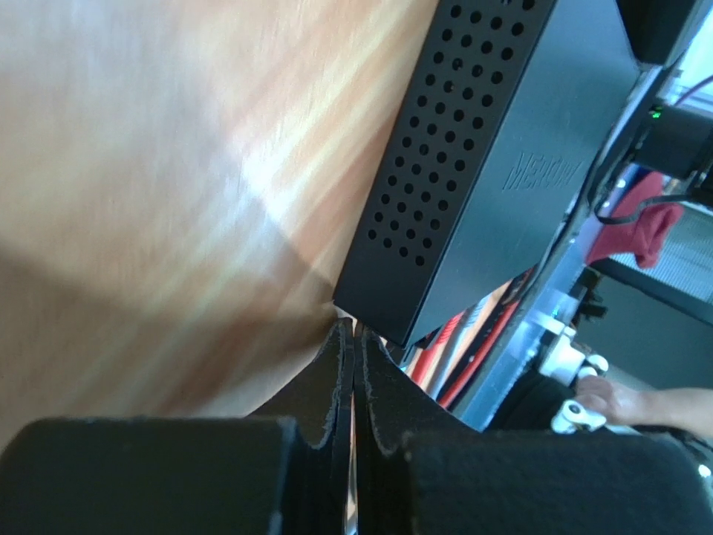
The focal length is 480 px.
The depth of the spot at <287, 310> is 122 millimeters.
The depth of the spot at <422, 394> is 89 millimeters.
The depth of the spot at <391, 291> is 129 millimeters.
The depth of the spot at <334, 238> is 124 millimeters.
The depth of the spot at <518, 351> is 655 millimeters.
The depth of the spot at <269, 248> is 104 millimeters.
